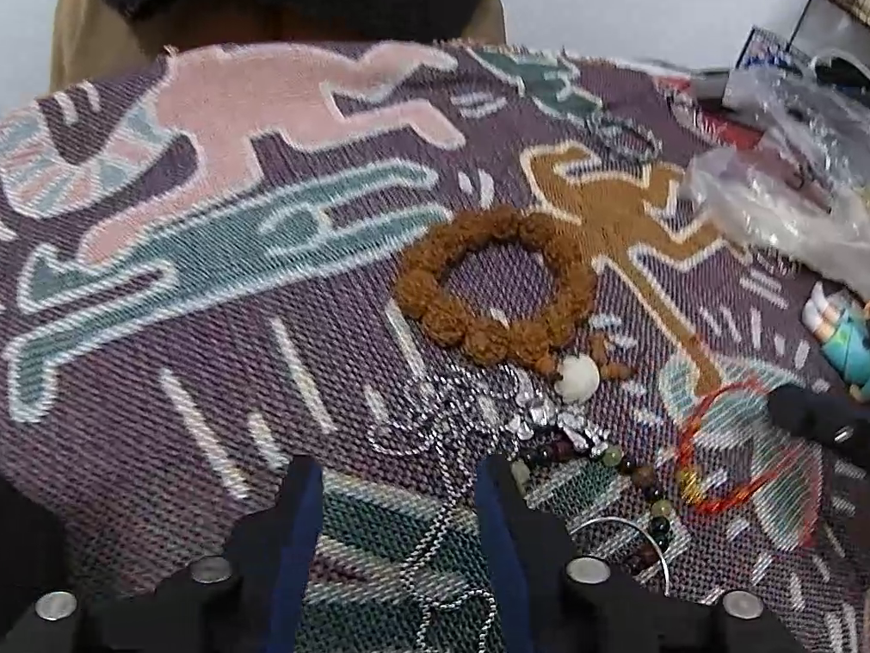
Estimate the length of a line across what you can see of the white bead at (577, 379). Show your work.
Actual size ≈ 2.1 cm
Opposite edges: (570, 406), (585, 354)
Size in the image = √((585 - 570)² + (406 - 354)²) = 54 px
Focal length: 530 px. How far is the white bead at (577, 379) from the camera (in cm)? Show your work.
Depth = focal length · actual size / size in the image = 530 · 2.1 / 54 = 20.6 cm
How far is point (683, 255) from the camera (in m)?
0.282
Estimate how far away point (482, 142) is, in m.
0.318
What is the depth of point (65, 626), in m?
0.060
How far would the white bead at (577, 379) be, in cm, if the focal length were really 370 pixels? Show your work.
Depth = focal length · actual size / size in the image = 370 · 2.1 / 54 = 14.4 cm
